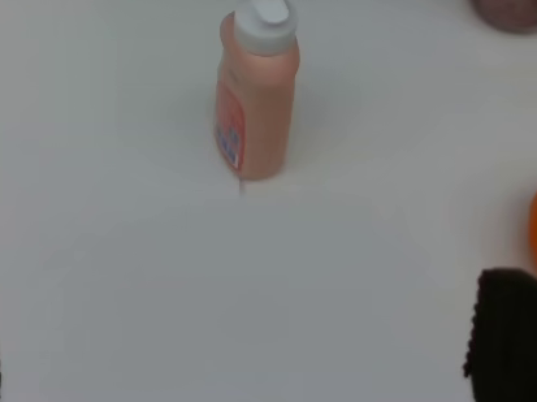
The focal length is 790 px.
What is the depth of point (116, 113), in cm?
44.6
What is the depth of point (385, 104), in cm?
45.1
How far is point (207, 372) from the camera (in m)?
0.365
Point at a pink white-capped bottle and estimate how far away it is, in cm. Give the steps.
Pixel: (258, 103)
Endpoints: (217, 84), (293, 89)
Span in pixels = √((293 - 217)² + (89 - 84)²) = 76 px
Physical span ≈ 3.8 cm
Distance from the camera = focal length × physical span / span in pixels = 790 × 3.8 / 76 = 39.5 cm
